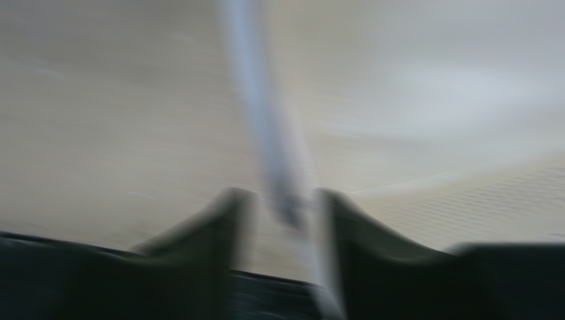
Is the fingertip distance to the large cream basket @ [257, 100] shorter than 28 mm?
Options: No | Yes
No
